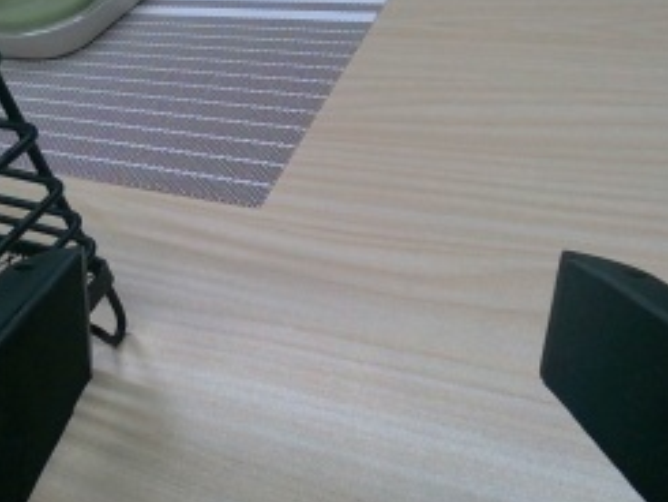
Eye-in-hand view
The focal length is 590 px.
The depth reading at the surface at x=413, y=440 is 15.1 cm.
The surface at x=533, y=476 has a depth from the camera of 14.4 cm.
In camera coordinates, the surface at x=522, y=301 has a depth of 18.0 cm.
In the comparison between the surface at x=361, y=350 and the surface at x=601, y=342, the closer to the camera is the surface at x=601, y=342.
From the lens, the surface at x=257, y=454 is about 15.0 cm away.
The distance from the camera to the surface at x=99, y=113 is 27.2 cm.
